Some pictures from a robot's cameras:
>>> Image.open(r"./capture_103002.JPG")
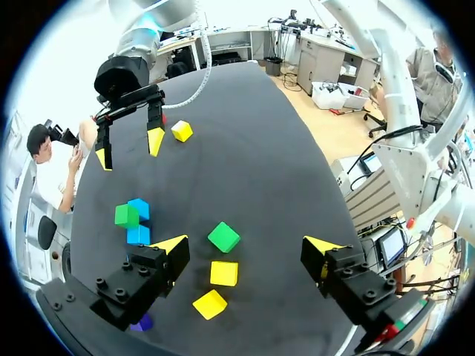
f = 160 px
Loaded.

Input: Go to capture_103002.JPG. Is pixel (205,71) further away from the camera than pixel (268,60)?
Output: no
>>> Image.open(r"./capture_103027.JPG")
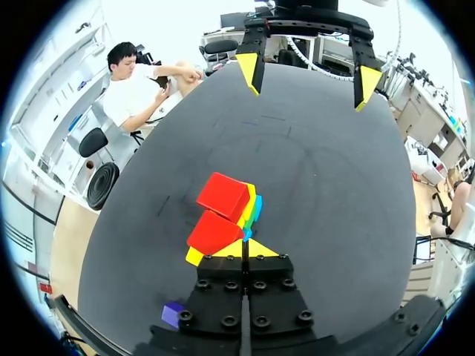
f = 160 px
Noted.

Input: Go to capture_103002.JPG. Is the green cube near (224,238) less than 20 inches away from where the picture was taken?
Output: yes
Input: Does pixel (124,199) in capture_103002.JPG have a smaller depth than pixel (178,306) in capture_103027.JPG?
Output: no
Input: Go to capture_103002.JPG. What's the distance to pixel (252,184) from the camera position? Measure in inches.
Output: 10.1 inches
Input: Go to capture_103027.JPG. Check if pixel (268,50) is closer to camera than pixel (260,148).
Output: no
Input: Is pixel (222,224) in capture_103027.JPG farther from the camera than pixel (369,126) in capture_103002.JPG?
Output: no
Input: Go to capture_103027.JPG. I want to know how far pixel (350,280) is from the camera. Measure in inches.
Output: 6.2 inches
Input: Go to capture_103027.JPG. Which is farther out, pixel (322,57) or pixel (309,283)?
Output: pixel (322,57)
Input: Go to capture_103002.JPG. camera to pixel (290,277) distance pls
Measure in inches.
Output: 7.3 inches
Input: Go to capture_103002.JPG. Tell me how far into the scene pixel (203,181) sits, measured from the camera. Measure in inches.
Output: 10.4 inches
